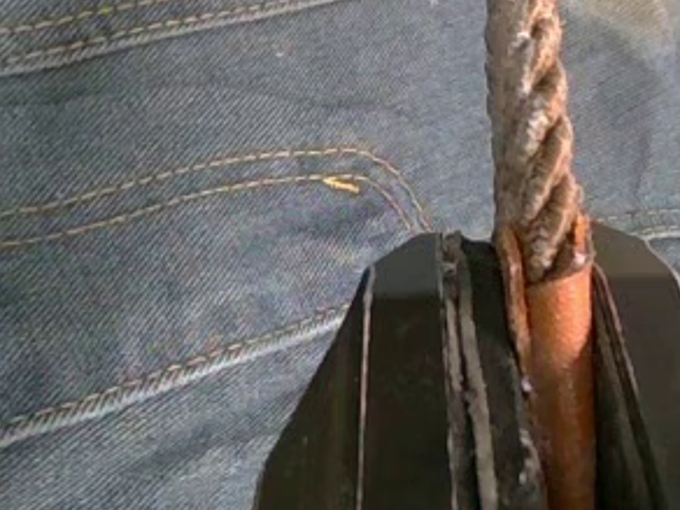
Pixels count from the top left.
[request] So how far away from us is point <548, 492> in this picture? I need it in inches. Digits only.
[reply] 2.7
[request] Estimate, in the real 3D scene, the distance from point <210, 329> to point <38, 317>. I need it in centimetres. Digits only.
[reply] 3.3
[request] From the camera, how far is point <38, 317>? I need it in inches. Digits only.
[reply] 6.8
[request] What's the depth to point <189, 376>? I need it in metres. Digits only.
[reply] 0.186
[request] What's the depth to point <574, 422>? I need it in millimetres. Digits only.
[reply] 69
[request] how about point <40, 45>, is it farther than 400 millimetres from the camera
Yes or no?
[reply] no
